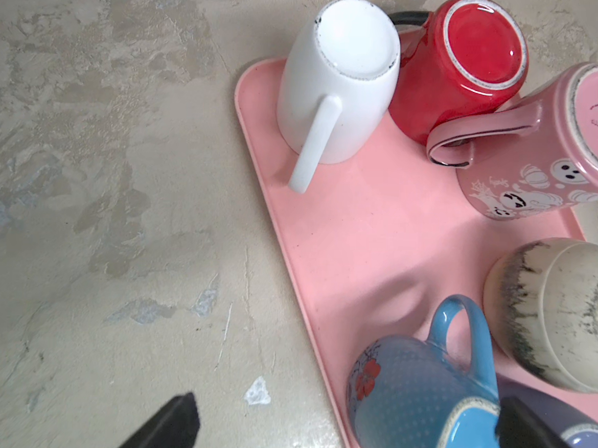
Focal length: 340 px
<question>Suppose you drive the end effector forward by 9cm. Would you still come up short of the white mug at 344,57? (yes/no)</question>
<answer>yes</answer>
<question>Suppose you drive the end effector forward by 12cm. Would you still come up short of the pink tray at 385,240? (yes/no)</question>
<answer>yes</answer>
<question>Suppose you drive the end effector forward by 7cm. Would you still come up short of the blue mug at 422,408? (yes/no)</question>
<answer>no</answer>
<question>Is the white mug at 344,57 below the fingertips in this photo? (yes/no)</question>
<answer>no</answer>
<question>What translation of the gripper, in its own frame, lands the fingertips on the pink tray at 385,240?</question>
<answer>3.5cm right / 7.8cm down / 17.5cm forward</answer>
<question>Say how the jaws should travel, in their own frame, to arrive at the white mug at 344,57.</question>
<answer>0.1cm right / 6.1cm up / 14.4cm forward</answer>
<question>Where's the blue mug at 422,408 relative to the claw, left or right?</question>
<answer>right</answer>
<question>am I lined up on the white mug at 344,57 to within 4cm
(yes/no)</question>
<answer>no</answer>
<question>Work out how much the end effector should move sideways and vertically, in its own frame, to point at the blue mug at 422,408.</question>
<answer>4.1cm right / 8.9cm down</answer>
